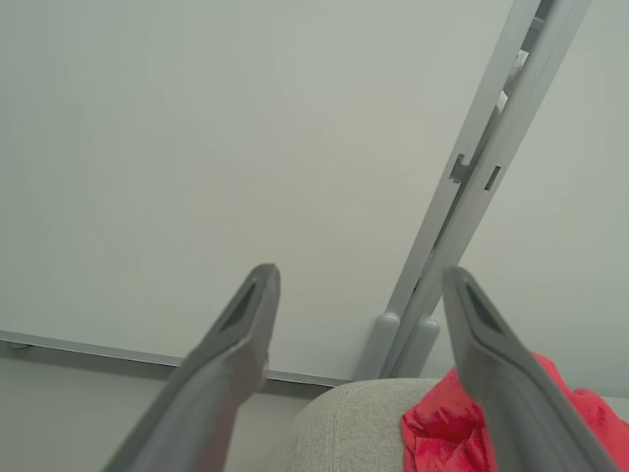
The actual distance between point (14,167) and point (303,401) is close to 56 cm.
Comparing point (14,167) with point (3,21), the nearer to the camera is point (3,21).
The z-distance from the camera to point (499,119) is 51 cm.
Point (25,389) is at a depth of 64 cm.
The real-world distance between point (499,119) and point (25,389) is approximately 79 cm.
From the lens, point (303,401) is about 74 cm away.
